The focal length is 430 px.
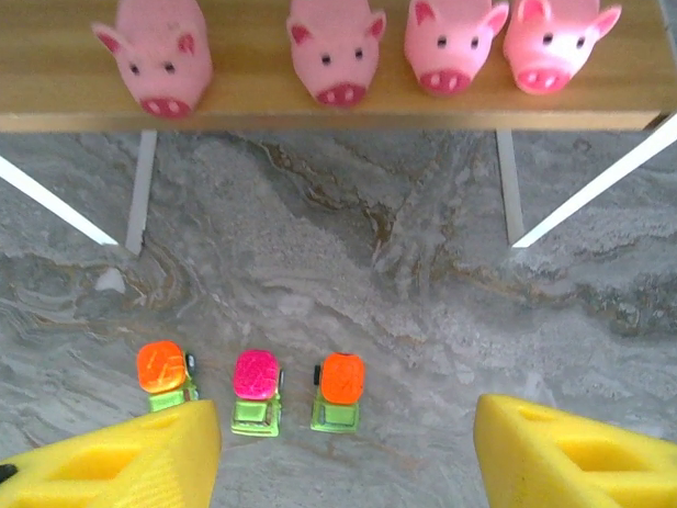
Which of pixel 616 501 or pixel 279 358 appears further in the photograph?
pixel 279 358

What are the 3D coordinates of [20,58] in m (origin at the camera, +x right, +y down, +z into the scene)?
(-0.125, -0.077, 0.168)

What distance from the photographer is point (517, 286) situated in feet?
1.007

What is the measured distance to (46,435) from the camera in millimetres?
277

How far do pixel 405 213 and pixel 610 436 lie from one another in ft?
0.856

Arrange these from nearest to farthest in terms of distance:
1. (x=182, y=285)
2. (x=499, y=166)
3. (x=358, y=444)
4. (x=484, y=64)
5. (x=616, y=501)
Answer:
(x=616, y=501) → (x=484, y=64) → (x=358, y=444) → (x=182, y=285) → (x=499, y=166)

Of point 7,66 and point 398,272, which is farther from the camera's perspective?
point 398,272

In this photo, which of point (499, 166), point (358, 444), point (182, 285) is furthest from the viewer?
point (499, 166)

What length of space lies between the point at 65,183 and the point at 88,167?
0.069ft

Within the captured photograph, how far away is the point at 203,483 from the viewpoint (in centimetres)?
8.5

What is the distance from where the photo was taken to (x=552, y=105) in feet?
0.530

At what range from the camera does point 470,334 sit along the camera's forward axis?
11.69 inches

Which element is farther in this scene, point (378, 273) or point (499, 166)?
point (499, 166)

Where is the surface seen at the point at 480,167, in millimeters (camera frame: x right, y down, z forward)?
(111, -68, 335)

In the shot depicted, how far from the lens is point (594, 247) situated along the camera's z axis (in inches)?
12.43

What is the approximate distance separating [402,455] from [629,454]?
230 millimetres

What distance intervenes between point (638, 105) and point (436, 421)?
8.31 inches

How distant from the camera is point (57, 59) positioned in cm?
16.8

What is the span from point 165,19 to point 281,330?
20.4 cm

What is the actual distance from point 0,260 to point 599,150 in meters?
0.465

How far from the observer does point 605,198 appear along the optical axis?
32.8 centimetres

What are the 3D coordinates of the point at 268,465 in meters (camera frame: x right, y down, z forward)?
(-0.045, 0.135, 0.272)

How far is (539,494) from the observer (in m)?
0.065
